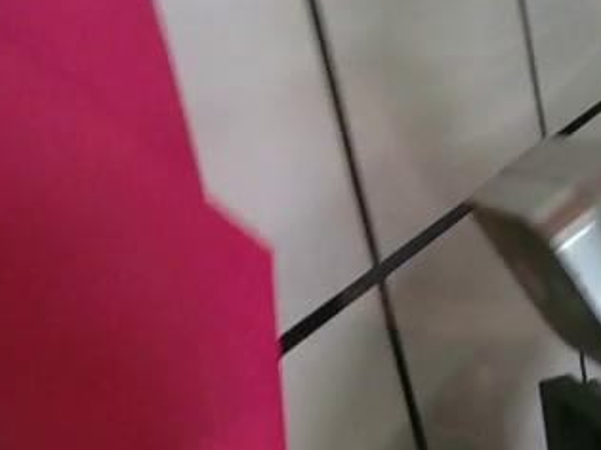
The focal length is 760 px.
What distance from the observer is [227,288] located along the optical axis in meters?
0.133

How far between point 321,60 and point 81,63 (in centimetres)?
5.7

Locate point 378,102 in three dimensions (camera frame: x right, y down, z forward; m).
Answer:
(0.018, -0.028, 0.171)

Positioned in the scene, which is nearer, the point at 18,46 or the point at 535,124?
the point at 18,46

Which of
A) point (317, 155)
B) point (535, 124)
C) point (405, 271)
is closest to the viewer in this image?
point (317, 155)

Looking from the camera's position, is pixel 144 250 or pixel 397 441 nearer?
pixel 144 250

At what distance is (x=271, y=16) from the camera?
0.475 feet

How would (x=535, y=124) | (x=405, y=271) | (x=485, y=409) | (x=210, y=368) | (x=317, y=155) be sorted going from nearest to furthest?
(x=210, y=368), (x=317, y=155), (x=405, y=271), (x=485, y=409), (x=535, y=124)

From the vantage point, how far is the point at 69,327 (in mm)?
110

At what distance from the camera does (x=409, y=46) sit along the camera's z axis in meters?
0.180

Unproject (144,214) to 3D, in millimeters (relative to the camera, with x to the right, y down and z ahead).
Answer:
(-24, -2, 120)

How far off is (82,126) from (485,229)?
8.6 centimetres

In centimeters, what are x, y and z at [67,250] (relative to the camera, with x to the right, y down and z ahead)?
(-3.3, 0.4, 11.0)

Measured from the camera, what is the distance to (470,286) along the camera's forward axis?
20.1 centimetres

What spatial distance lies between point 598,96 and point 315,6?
0.536 ft

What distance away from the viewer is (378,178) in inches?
6.70

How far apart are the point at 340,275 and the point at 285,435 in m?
0.035

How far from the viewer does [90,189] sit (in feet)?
0.370

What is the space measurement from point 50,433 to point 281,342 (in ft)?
0.164

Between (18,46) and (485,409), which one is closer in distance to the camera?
(18,46)

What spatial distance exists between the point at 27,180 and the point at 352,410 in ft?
0.285

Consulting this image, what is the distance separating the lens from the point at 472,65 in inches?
8.03

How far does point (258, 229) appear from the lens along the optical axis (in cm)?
14.1
